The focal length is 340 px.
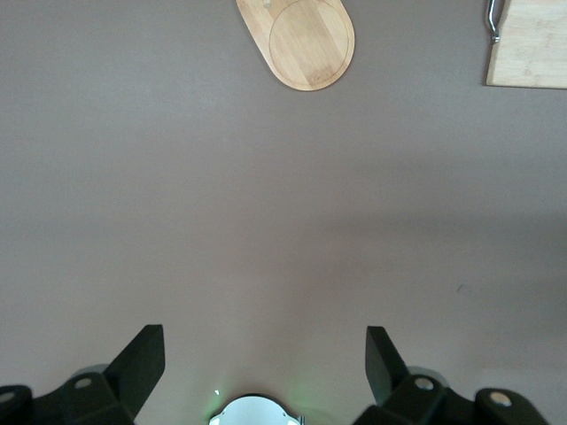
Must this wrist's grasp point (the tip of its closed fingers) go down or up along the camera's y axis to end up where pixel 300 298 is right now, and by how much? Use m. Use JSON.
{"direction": "down", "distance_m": 0.092}

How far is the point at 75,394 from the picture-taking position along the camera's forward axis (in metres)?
0.099

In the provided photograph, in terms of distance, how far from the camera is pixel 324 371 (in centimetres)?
68.5

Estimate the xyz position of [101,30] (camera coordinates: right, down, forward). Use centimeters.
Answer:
(-28.6, -28.8, 52.6)

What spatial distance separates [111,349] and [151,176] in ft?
1.208

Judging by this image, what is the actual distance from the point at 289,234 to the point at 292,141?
0.161 meters

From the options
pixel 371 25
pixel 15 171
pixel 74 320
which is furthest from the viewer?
pixel 74 320

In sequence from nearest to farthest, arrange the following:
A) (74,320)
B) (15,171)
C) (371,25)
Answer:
1. (371,25)
2. (15,171)
3. (74,320)

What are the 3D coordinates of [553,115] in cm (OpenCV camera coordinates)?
(42.8, -16.2, 54.6)

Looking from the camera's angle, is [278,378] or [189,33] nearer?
[189,33]

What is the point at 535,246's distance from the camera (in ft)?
1.986

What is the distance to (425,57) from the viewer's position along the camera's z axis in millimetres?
527

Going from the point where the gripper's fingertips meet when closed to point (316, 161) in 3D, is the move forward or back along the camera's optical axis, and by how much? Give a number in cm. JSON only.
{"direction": "forward", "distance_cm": 40.9}

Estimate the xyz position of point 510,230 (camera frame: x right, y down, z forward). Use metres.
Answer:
(0.395, 0.025, 0.599)

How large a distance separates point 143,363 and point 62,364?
0.738 metres

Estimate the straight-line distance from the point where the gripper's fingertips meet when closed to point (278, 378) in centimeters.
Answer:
59.1

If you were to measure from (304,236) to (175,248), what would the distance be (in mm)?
233

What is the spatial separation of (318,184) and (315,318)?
25.8 cm

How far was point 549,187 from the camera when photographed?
57.7cm

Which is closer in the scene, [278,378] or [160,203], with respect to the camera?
[160,203]

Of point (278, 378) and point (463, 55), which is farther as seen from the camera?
point (278, 378)

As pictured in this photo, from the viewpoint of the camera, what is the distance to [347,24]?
510 millimetres

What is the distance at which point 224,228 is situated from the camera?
609 millimetres

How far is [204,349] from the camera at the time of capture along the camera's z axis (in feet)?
2.222

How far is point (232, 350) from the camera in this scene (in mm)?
676

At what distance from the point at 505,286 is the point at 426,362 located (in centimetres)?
20.9

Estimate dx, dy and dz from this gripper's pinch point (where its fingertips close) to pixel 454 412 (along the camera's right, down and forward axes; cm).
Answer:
(5.9, -0.5, -6.5)
